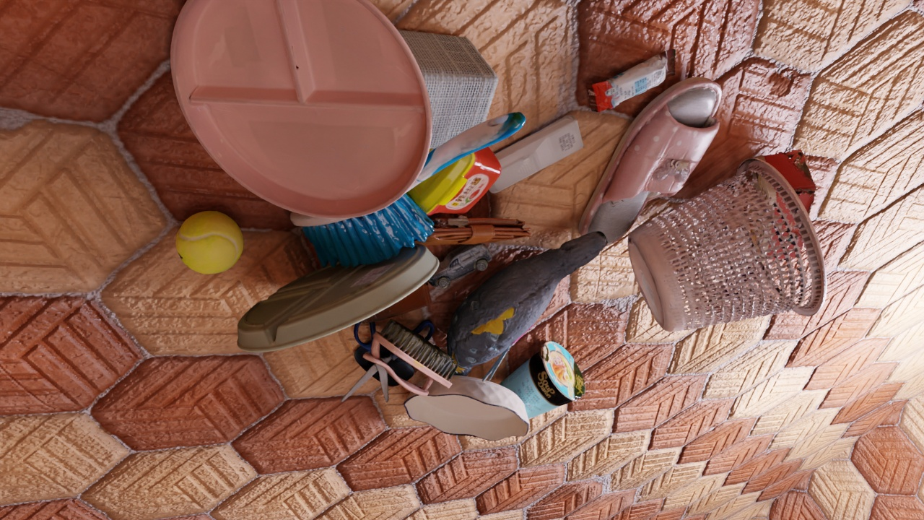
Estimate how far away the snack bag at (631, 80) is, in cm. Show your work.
Endpoints: (589, 102), (674, 62)
Physical size ≈ 10.6 cm
Apparent size = √((674 - 589)² + (102 - 62)²) = 94 px
Focal length ≈ 660 px
Depth = focal length × physical size / apparent size = 660 × 10.6 / 94 = 74.4 cm
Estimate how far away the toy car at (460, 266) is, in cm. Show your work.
Endpoints: (428, 281), (489, 253)
Physical size ≈ 8.8 cm
Apparent size = √((489 - 428)² + (281 - 253)²) = 67 px
Depth = focal length × physical size / apparent size = 660 × 8.8 / 67 = 86.7 cm
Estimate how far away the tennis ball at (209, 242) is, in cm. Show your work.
Endpoints: (175, 242), (243, 242)
Physical size ≈ 7.0 cm
Apparent size = 243 - 175 = 68 px
Depth = focal length × physical size / apparent size = 660 × 7.0 / 68 = 67.9 cm
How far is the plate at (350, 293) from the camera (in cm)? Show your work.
Endpoints: (237, 345), (438, 259)
Physical size ≈ 23.4 cm
Apparent size = √((438 - 237)² + (345 - 259)²) = 219 px
Depth = focal length × physical size / apparent size = 660 × 23.4 / 219 = 70.5 cm
